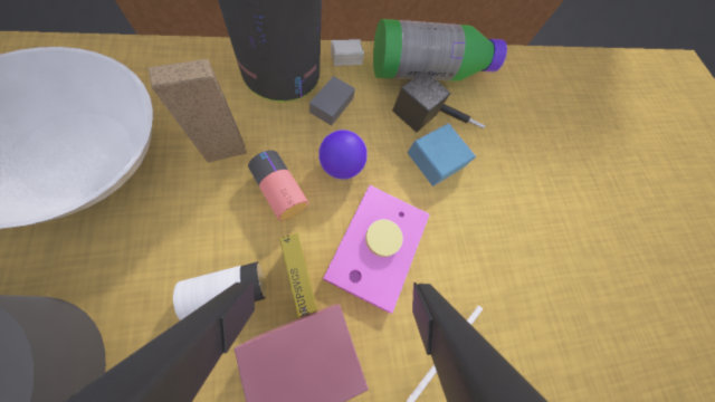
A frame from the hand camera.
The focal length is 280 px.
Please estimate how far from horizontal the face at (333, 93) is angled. around 0°
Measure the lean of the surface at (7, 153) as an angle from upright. around 55°
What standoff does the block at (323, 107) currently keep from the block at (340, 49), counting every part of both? around 2.6 centimeters
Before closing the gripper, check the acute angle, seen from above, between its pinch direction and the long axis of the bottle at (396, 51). around 6°
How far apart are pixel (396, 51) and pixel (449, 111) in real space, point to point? around 7.8 centimeters
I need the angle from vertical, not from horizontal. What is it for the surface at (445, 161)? around 90°
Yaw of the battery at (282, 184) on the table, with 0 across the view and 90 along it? around 57°
